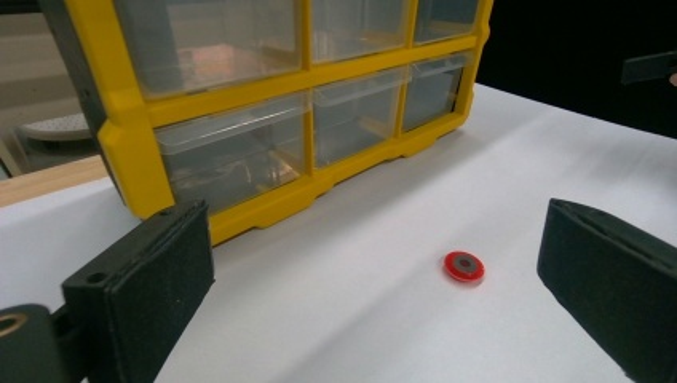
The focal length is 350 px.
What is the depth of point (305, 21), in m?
0.24
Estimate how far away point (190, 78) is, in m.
0.21
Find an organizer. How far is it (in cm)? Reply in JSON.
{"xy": [253, 98], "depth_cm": 23.7}
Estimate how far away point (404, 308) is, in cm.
23.3
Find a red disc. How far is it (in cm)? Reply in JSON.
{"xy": [463, 267], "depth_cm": 25.5}
